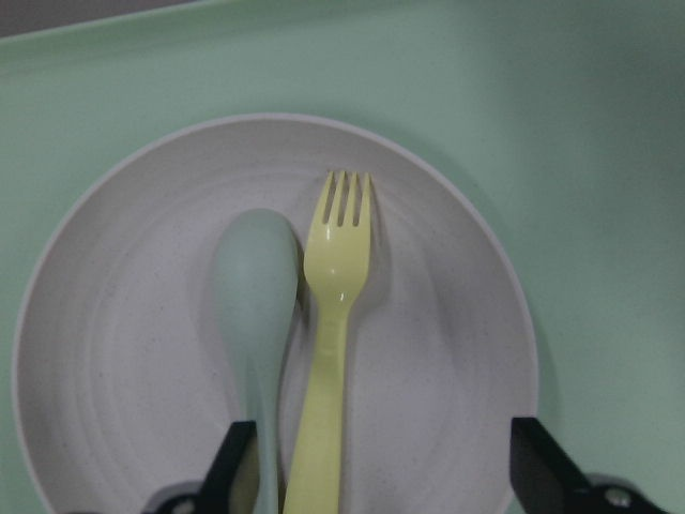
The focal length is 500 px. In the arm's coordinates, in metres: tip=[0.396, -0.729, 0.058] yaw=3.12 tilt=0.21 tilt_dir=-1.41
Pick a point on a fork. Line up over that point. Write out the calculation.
Fork: at (338, 245)
Where the gripper would land: (379, 407)
Error right in the picture ≈ -0.014 m
Error up in the picture ≈ 0.067 m
Picture right, in the arm's axes = (cos(yaw), sin(yaw)) = (cos(3.12), sin(3.12)) = (-1.000, 0.022)
Picture up, in the arm's axes = (-sin(yaw), cos(yaw)) = (-0.022, -1.000)
Move = error right · picture right + error up · picture up = -0.014 · (-1.000, 0.022) + 0.067 · (-0.022, -1.000) = (0.013, -0.067) m
Target = tip + move = (0.396, -0.729) + (0.013, -0.067) = (0.409, -0.796) m
Length of the move = √(0.013² + (-0.067)²) = 0.068 m
Lined up to begin with (within 0.02 m)? 0.068 ≥ 0.02, so no
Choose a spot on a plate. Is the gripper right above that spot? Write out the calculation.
Plate: at (126, 402)
Where the gripper would land: (379, 407)
Error right in the picture ≈ -0.106 m
Error up in the picture ≈ 0.005 m
Picture right, in the arm's axes = (cos(yaw), sin(yaw)) = (cos(3.12), sin(3.12)) = (-1.000, 0.022)
Picture up, in the arm's axes = (-sin(yaw), cos(yaw)) = (-0.022, -1.000)
Move = error right · picture right + error up · picture up = -0.106 · (-1.000, 0.022) + 0.005 · (-0.022, -1.000) = (0.106, -0.007) m
Target = tip + move = (0.396, -0.729) + (0.106, -0.007) = (0.502, -0.736) m
Length of the move = √(0.106² + (-0.007)²) = 0.106 m
Lined up (within 0.02 m)? 0.106 ≥ 0.02, so no
